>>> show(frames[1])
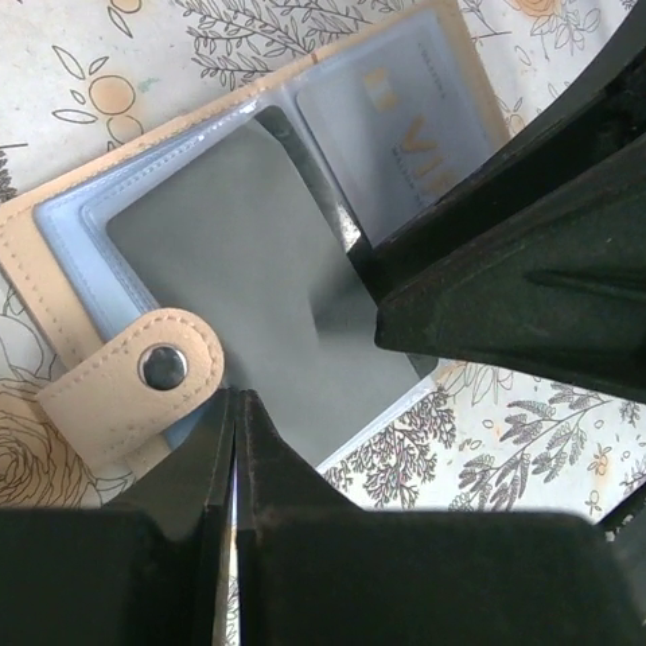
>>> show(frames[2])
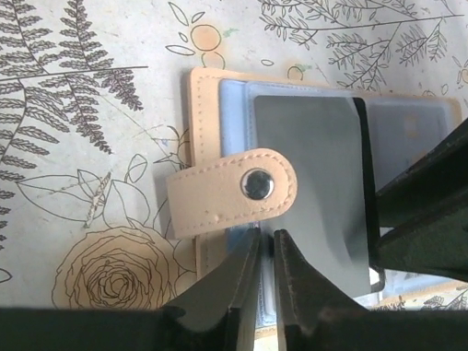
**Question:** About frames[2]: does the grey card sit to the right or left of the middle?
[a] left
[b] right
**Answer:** b

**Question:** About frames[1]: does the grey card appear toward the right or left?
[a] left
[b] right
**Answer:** a

